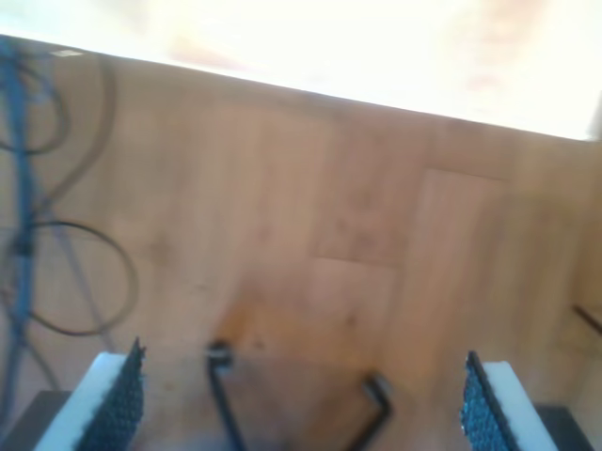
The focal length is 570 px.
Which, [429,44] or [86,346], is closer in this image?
[429,44]

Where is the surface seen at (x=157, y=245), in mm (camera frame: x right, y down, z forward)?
(-166, 25, 633)

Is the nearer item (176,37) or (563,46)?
(176,37)

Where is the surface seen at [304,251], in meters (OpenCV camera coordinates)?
(-0.004, 0.032, 0.656)

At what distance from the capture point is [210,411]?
70.4 cm

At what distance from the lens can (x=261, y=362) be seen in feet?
2.277

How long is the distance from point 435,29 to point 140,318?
18.79 inches

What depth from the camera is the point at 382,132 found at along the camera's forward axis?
60.8 centimetres

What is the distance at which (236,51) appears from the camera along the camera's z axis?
31.3 cm

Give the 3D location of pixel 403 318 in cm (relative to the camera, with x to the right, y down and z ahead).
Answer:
(11.7, 11.6, 69.7)

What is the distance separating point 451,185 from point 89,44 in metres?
0.438

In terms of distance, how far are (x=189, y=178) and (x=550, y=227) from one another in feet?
1.368

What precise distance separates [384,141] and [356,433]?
0.383 m

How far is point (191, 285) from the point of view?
653mm

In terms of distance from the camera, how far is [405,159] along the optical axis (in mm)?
624

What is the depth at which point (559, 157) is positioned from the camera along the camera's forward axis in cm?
63.7

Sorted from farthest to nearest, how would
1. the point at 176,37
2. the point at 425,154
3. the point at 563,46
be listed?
the point at 425,154 > the point at 563,46 > the point at 176,37

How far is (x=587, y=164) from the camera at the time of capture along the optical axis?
646 mm

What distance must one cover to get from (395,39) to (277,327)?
434 mm

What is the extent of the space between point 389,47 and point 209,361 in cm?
47.7

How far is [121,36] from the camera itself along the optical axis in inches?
11.94

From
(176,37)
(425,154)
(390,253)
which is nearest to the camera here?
(176,37)

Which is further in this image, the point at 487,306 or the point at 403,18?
the point at 487,306
